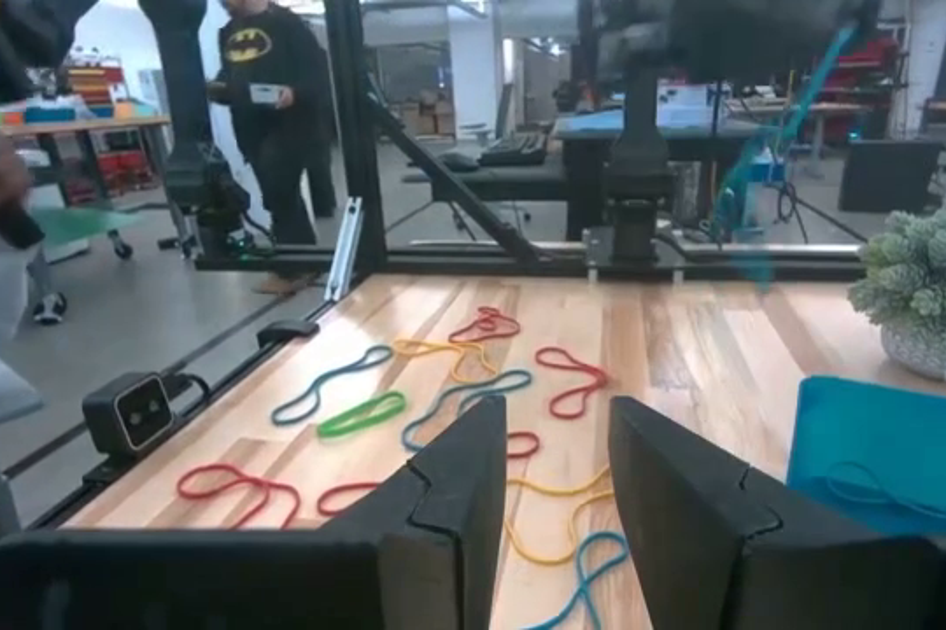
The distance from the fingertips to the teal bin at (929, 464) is 35 cm.
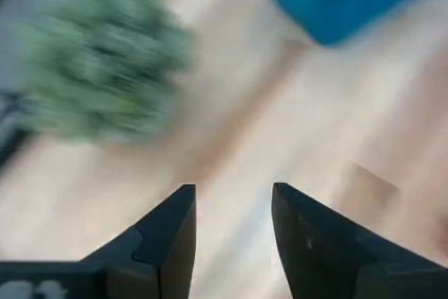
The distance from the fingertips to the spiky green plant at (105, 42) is 18 cm.
